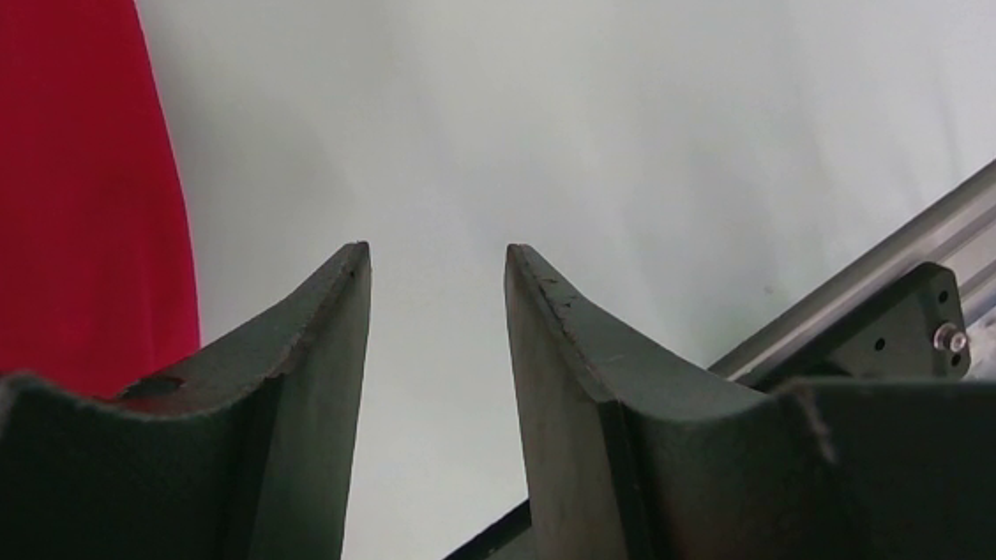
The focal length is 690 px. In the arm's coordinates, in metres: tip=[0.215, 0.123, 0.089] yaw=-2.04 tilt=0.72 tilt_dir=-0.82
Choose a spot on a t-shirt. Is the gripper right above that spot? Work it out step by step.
T-shirt: pixel (11, 110)
Where the gripper would land: (367, 185)
Offset right in the picture ≈ -0.094 m
Offset up in the picture ≈ 0.031 m
Picture right, in the arm's axes = (cos(yaw), sin(yaw)) = (cos(-2.04), sin(-2.04)) = (-0.452, -0.892)
Picture up, in the arm's axes = (-sin(yaw), cos(yaw)) = (0.892, -0.452)
Move = offset right × picture right + offset up × picture up = -0.094 × (-0.452, -0.892) + 0.031 × (0.892, -0.452) = (0.070, 0.070) m
New position = tip + move = (0.215, 0.123) + (0.070, 0.070) = (0.285, 0.193) m
Length of the move = √(0.070² + 0.070²) = 0.099 m
Lined up (within 0.02 m)? 0.099 ≥ 0.02, so no
